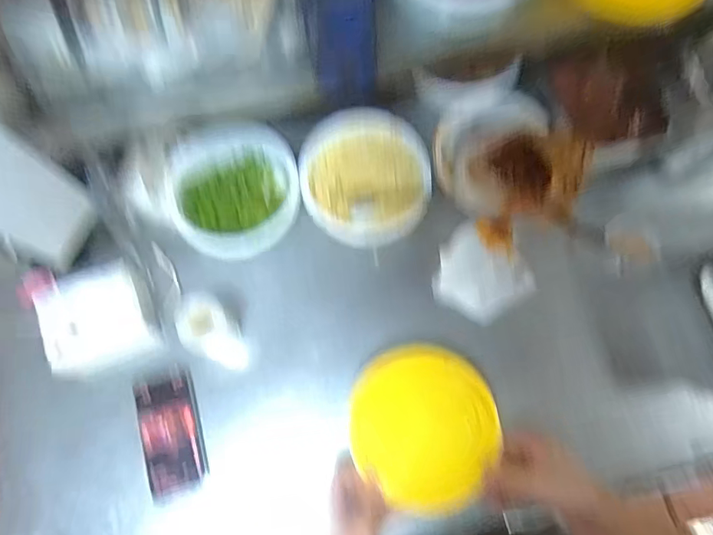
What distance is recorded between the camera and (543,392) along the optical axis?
616 millimetres

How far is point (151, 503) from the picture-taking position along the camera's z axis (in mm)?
592

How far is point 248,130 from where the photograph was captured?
69.3 cm

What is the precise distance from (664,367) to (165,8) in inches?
28.29

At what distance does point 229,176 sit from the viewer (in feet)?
2.253

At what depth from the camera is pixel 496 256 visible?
2.198ft

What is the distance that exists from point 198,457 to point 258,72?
1.474ft

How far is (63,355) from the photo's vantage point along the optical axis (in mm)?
591

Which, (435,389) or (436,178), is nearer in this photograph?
(435,389)

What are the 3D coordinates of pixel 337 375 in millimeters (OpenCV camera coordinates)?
(-25, 141, 642)

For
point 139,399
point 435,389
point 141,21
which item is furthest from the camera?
point 139,399

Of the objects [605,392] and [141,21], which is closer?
[141,21]

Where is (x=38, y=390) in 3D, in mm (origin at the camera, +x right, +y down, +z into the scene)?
(-407, 158, 626)

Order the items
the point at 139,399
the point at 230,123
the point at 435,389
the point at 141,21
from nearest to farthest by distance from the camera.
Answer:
the point at 141,21 < the point at 435,389 < the point at 139,399 < the point at 230,123

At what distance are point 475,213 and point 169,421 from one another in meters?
0.462

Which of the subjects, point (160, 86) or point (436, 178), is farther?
point (436, 178)

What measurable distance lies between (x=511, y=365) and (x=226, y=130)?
49.9 centimetres

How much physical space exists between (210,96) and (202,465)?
1.404ft

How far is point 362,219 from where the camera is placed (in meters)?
0.667

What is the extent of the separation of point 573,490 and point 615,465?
11.7cm

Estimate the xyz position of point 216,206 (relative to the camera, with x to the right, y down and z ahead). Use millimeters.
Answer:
(-192, -83, 669)

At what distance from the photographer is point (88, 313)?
23.69 inches

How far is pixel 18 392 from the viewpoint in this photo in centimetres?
62.6
